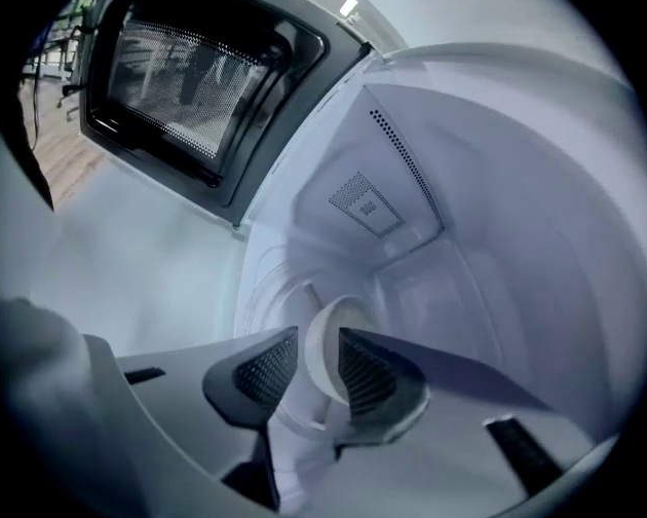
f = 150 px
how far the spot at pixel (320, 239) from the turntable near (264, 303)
12.5 cm
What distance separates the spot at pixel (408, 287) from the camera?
26.7 cm
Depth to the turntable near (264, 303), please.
13.9 cm
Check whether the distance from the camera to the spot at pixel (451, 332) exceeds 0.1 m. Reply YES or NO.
YES
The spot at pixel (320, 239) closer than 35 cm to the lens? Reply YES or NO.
YES
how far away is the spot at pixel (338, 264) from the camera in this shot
24.9 cm
